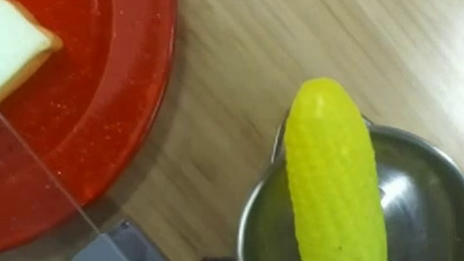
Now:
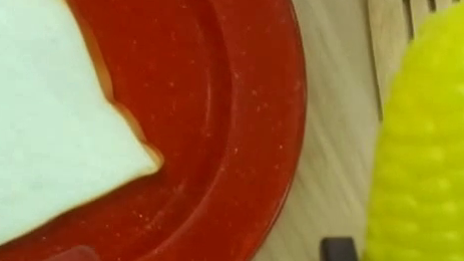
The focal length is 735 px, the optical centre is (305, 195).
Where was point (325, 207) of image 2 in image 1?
[221, 53]
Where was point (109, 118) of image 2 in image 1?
[0, 8]
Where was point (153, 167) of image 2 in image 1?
[49, 43]
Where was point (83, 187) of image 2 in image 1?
out of view
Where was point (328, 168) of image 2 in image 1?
[213, 15]
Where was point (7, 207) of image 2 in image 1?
out of view
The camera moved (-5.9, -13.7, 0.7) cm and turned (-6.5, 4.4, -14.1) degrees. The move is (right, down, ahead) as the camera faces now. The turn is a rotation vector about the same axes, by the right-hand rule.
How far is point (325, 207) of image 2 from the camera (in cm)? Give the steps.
Same point in image 1: (221, 53)
Lens distortion: small
Corrected for the turn = (221, 53) rotated by (6.5, -4.4, 14.1) degrees = (210, -61)
Shift in y = -61 - 207 = -268 px
Pixels from centre = -61 - 195 = -256 px
Depth = (focal length * move down - pixels from centre * move ahead) / shift = (735 * (-13.7) - (-256) * 0.7) / (-268) = (-10069.5 - (-179.2)) / (-268) = -9890.3 / (-268) = 36.9 cm
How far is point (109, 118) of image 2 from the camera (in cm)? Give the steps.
Same point in image 1: (0, 8)
Lens distortion: small
Corrected for the turn = (0, 8) rotated by (6.5, -4.4, 14.1) degrees = (-12, -174)
Shift in y = -174 - 118 = -292 px
Pixels from centre = -174 - 195 = -369 px
Depth = (focal length * move down - pixels from centre * move ahead) / shift = (735 * (-13.7) - (-369) * 0.7) / (-292) = (-10069.5 - (-258.3)) / (-292) = -9811.2 / (-292) = 33.6 cm
